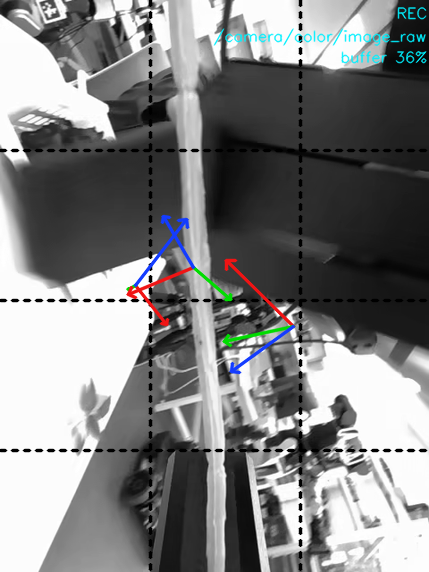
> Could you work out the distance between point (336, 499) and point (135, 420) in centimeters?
353
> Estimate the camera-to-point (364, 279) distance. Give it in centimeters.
9
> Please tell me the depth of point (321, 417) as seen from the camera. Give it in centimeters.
204
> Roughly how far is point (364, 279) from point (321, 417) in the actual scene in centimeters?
217
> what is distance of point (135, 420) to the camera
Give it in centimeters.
234
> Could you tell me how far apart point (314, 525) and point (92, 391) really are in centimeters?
191
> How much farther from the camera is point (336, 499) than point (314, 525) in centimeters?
256
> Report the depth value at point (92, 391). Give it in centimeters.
58
